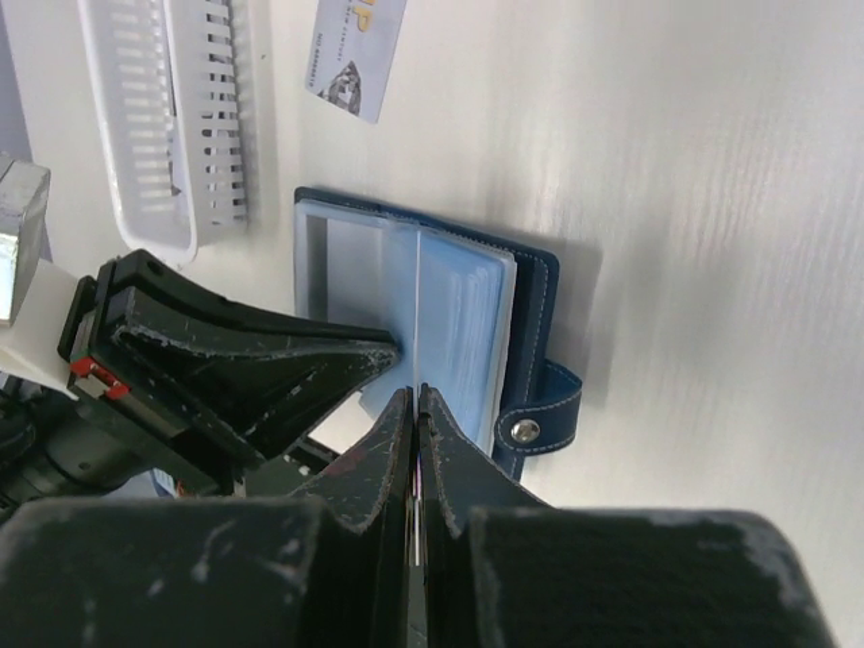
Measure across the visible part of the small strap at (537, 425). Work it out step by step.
Actual span ≈ 3.7 cm
Opposite edges: (514, 454), (577, 378)
Apparent span = √((577 - 514)² + (454 - 378)²) = 99 px
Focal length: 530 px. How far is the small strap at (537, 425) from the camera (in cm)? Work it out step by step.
Distance from the camera = focal length × actual span / apparent span = 530 × 3.7 / 99 = 19.8 cm
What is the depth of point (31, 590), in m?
0.030
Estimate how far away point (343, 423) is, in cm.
31.4
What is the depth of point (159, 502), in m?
0.034
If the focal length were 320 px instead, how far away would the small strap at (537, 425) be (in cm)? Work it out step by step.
Distance from the camera = focal length × actual span / apparent span = 320 × 3.7 / 99 = 12.0 cm
